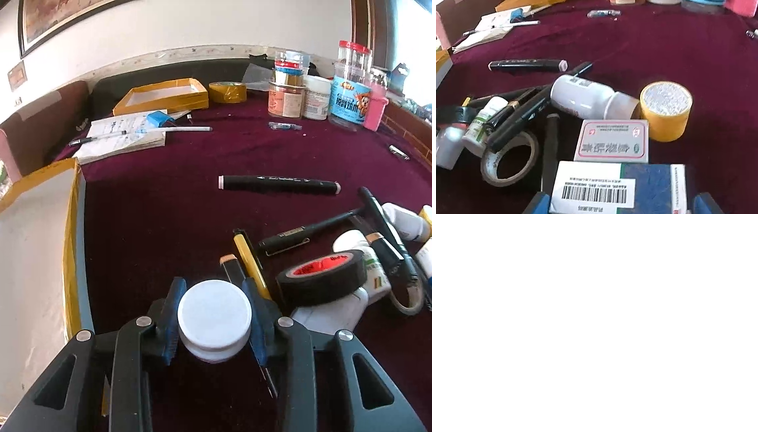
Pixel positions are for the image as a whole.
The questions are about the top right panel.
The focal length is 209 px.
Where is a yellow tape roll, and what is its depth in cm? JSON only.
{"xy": [666, 110], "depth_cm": 14.8}
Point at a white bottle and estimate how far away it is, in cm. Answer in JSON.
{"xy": [583, 96], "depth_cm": 16.8}
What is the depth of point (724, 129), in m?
0.173
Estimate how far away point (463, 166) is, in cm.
16.8
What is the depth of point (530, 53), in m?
0.292
